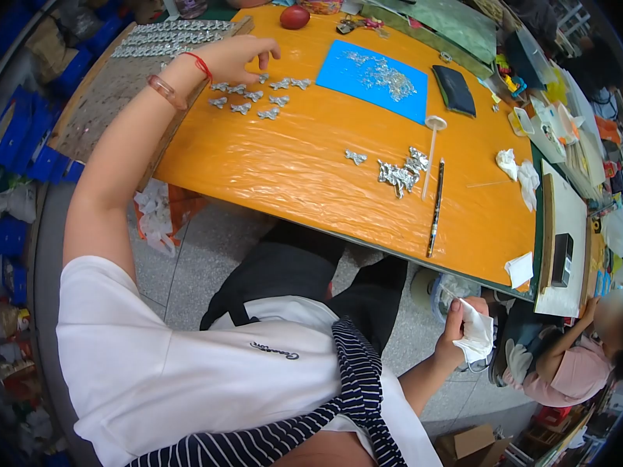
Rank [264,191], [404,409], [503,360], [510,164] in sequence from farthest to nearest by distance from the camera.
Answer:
[503,360] > [510,164] > [264,191] > [404,409]

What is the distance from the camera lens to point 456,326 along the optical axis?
0.229 meters

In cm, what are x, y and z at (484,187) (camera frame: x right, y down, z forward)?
(32.8, -8.5, 36.1)

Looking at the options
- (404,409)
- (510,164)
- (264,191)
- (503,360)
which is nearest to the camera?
(404,409)

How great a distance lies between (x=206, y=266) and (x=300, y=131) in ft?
2.962

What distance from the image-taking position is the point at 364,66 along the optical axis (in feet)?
1.162

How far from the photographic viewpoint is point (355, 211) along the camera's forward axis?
33.4 centimetres

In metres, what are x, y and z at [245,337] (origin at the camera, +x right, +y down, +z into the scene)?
(-0.059, 0.094, 0.197)

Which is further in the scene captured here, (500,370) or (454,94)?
(500,370)

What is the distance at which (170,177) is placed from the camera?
0.312 metres

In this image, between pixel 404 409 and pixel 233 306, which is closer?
pixel 404 409

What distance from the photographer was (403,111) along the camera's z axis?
35.1 centimetres

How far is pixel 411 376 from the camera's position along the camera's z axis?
0.290 meters

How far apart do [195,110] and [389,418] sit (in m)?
0.493

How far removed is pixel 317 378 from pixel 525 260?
1.511 ft

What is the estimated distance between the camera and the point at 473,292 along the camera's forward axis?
879 mm

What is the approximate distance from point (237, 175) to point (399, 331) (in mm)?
1096

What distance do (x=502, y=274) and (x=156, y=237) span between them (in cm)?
93.2

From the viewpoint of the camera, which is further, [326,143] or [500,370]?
[500,370]

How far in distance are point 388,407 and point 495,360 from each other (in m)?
1.099

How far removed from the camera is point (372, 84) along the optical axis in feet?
1.149

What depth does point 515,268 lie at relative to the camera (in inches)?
13.50

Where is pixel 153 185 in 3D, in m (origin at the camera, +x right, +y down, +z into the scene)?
(-0.484, -0.146, 0.610)
